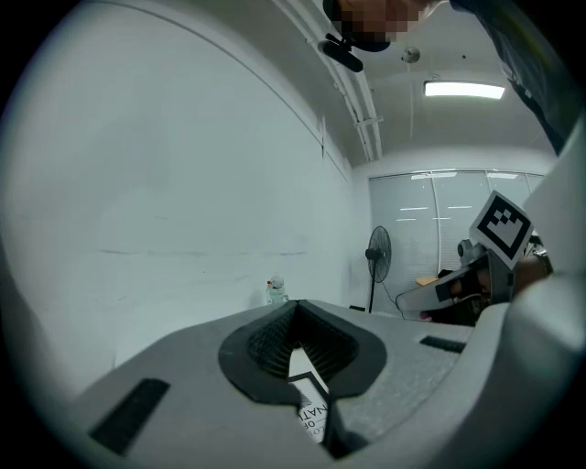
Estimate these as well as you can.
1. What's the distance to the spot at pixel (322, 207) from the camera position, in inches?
Looks like 49.3 in.
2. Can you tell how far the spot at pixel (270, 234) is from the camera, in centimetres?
The spot at pixel (270, 234) sits about 72.5 cm away.
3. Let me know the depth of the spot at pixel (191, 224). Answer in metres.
Roughly 0.416 m from the viewpoint.
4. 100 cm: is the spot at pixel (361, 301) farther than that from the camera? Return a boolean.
true
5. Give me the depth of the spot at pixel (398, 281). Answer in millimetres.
Somewhere near 1820 mm.
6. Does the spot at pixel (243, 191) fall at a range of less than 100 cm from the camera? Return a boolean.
true
